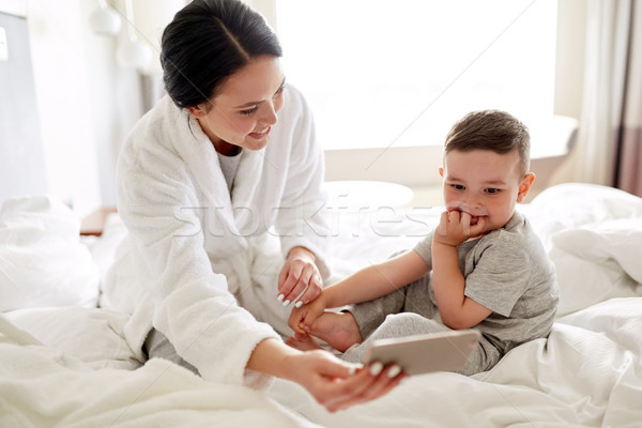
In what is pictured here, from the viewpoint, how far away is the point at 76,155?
2.24 meters

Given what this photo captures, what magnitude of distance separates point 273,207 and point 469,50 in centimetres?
206

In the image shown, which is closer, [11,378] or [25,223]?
[11,378]

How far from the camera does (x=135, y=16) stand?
97.4 inches

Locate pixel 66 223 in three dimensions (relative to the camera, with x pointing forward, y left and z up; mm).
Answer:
(1464, 644, -23)

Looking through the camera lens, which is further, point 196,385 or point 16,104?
point 16,104

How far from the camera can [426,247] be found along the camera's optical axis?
3.92ft

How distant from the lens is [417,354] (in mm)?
670

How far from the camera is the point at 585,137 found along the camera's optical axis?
2887mm

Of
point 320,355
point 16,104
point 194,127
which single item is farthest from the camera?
point 16,104

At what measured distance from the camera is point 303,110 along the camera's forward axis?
1.38 meters

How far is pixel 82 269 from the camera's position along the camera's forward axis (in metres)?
1.42

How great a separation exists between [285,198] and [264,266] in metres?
0.20

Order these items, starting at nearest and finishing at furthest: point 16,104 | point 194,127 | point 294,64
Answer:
1. point 194,127
2. point 16,104
3. point 294,64

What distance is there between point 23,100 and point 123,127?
0.99 m

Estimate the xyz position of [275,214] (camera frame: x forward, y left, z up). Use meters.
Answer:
(1.41, 0.11, 0.00)

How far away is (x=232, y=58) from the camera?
101cm

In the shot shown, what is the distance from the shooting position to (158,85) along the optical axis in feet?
8.52

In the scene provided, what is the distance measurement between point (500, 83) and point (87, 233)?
222cm

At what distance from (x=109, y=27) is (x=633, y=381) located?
77.5 inches

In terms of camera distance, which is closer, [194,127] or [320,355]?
[320,355]

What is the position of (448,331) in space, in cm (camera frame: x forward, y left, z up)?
(105, -23, -21)

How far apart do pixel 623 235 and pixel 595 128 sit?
1719 millimetres
